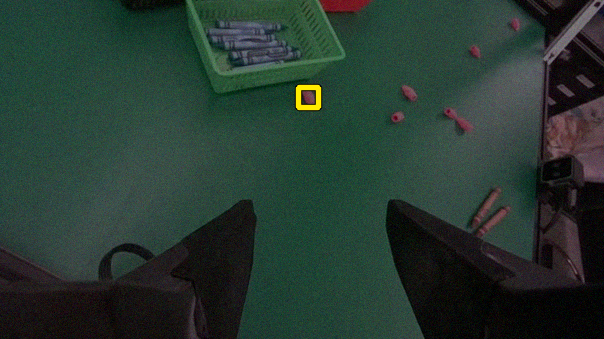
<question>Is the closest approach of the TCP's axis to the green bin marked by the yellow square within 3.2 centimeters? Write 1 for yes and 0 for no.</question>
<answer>1</answer>
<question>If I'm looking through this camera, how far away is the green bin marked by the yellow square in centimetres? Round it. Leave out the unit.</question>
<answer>40</answer>
